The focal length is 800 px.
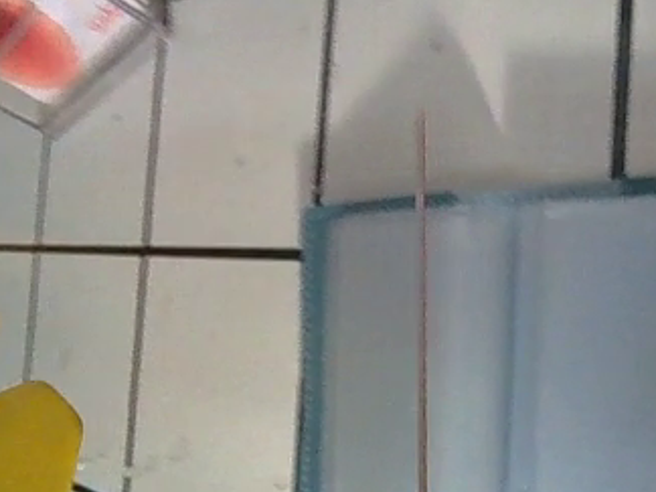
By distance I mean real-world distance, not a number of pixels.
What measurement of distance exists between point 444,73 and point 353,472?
109 millimetres

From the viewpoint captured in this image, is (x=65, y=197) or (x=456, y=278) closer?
(x=456, y=278)

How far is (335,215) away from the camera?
235 mm

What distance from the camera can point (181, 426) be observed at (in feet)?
0.949

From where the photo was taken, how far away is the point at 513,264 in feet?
0.600

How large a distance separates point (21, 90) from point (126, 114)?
0.061m

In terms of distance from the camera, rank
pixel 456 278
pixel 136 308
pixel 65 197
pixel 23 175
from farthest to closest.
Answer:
pixel 23 175 → pixel 65 197 → pixel 136 308 → pixel 456 278

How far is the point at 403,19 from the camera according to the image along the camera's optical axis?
0.225 meters

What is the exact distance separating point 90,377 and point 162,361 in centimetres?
5.7

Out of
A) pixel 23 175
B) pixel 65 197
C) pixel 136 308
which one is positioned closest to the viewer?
pixel 136 308

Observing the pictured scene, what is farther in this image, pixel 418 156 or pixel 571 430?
pixel 418 156

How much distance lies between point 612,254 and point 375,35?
0.340ft

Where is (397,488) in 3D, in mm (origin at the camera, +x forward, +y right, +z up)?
(201, 18, -62)

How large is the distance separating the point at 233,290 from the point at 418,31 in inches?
4.20

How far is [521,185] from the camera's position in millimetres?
190

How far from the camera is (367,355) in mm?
213

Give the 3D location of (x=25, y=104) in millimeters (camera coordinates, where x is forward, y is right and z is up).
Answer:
(372, -135, 63)

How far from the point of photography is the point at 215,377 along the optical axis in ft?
0.906

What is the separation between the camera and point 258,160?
26.9cm

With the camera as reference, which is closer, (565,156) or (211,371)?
(565,156)

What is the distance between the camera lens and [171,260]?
0.304 meters

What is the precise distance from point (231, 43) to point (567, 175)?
0.490ft

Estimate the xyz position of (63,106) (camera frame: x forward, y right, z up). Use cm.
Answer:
(36.7, -11.6, 6.2)
